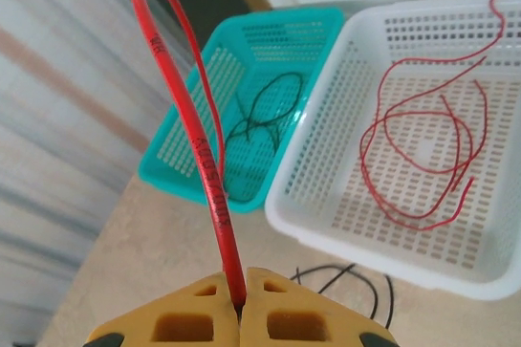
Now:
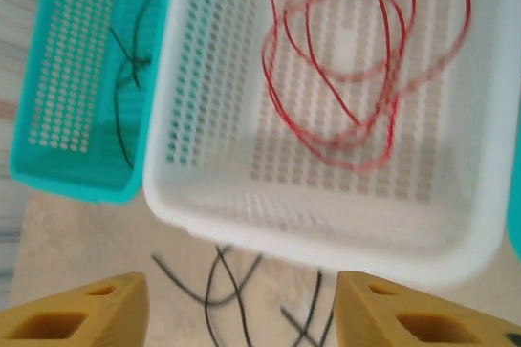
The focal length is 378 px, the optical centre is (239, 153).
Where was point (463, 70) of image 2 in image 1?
[510, 184]
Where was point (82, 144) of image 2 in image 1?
[188, 171]
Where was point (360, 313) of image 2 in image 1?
on the gripper
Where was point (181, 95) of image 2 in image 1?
[304, 151]
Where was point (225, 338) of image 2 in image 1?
out of view
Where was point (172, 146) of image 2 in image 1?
[290, 183]
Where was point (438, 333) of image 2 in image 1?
on the gripper
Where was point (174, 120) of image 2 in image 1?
[296, 166]
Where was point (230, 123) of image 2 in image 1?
[327, 182]
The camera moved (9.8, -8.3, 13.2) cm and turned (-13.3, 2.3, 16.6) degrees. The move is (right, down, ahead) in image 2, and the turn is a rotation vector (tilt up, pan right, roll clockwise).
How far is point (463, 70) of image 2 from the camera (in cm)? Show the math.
Same point in image 1: (510, 184)
Lens distortion: small
Corrected for the turn = (510, 184) rotated by (13.3, -2.3, -16.6) degrees = (481, 20)
Shift in y = 20 − 70 = -50 px
Pixels from centre = 20 − 153 = -133 px
Depth = (focal length × move down − pixels from centre × move ahead) / shift = (378 × (-8.3) − (-133) × 13.2) / (-50) = (-3137.4 − (-1755.6)) / (-50) = -1381.8 / (-50) = 27.6 cm
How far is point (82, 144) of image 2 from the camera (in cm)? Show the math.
Same point in image 1: (188, 171)
Lens distortion: small
Corrected for the turn = (188, 171) rotated by (13.3, -2.3, -16.6) degrees = (167, 100)
Shift in x = 167 − 82 = 85 px
Pixels from centre = 167 − 239 = -72 px
Depth = (focal length × move right − pixels from centre × move ahead) / shift = (378 × 9.8 − (-72) × 13.2) / 85 = (3704.4 − (-950.4)) / 85 = 4654.8 / 85 = 54.8 cm
